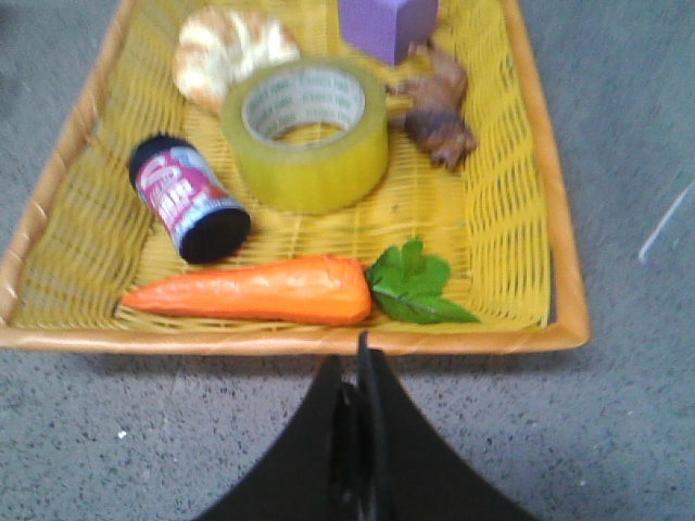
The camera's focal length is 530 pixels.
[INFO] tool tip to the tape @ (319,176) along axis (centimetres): 22.7
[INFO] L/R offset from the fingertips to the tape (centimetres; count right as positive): -2.0
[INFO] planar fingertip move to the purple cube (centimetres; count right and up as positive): [+2.3, +8.5]
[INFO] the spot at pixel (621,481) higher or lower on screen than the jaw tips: lower
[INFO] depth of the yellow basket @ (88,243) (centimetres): 31.2
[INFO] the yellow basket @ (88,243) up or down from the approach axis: down
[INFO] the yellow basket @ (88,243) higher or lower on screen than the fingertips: higher
